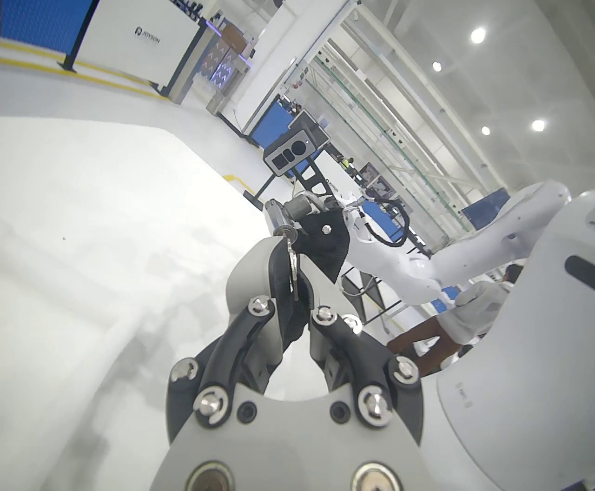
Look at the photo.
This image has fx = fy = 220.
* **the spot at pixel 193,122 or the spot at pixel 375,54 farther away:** The spot at pixel 375,54.
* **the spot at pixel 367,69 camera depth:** 4.37 meters.
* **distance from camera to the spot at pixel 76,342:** 0.19 meters.
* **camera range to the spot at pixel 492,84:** 3.19 meters.
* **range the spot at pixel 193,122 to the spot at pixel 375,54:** 3.51 meters.
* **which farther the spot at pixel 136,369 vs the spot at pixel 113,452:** The spot at pixel 136,369.
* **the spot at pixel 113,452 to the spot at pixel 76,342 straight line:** 0.10 meters.
